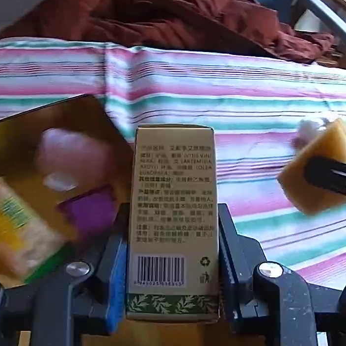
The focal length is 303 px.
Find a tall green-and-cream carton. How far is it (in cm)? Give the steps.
Pixel: (172, 221)
Opposite edges: (129, 222), (218, 226)
Apparent size = √((218 − 129)² + (226 − 222)²) = 89 px
Real size ≈ 2.9 cm
Depth = focal length × real size / apparent size = 303 × 2.9 / 89 = 9.9 cm
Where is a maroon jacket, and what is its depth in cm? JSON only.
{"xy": [173, 18], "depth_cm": 55.5}
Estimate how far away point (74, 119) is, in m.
0.30
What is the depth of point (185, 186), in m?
0.10
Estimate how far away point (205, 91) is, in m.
0.42
